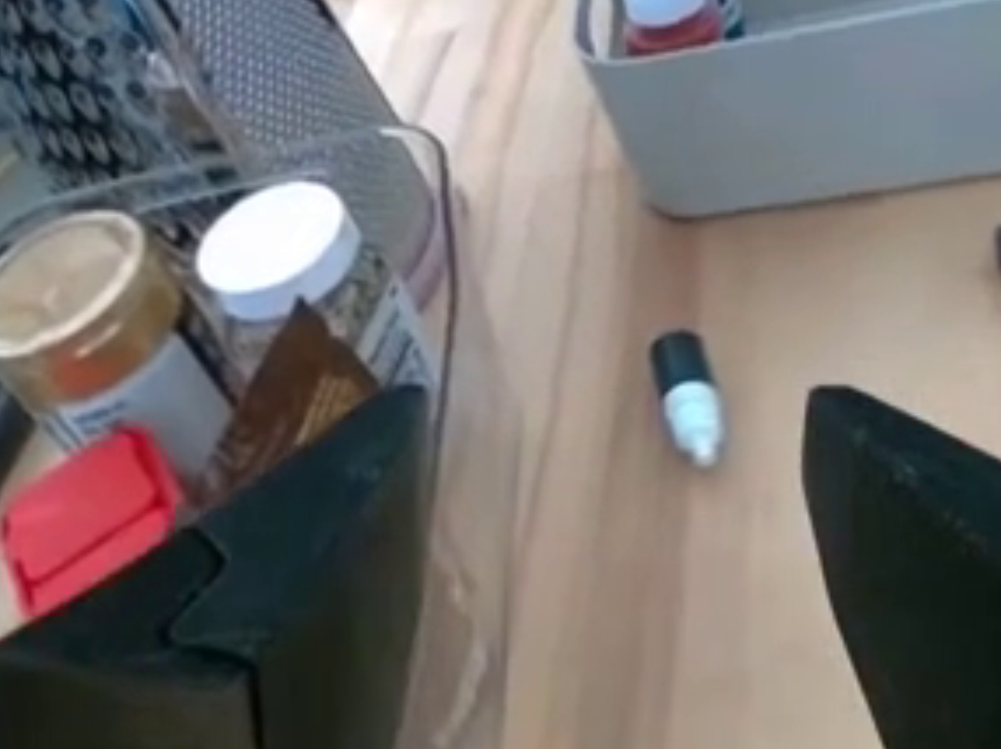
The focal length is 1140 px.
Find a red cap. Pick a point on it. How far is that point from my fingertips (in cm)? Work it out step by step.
Where the fingertips would meet: pixel (625, 445), depth ≈ 11.0 cm
Red cap: pixel (85, 523), depth ≈ 28.8 cm
Ahead = object depth - fingertip depth = 28.8 - 11.0 = 17.8 cm
Right of the fingertips ≈ -12.1 cm
Down from the fingertips ≈ 5.1 cm
Total distance = √(ahead² + right² + down²) = √(17.8² + (-12.1)² + 5.1²) = 22.1 cm
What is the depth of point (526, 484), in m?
0.368
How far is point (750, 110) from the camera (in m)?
0.380
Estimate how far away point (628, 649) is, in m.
0.316
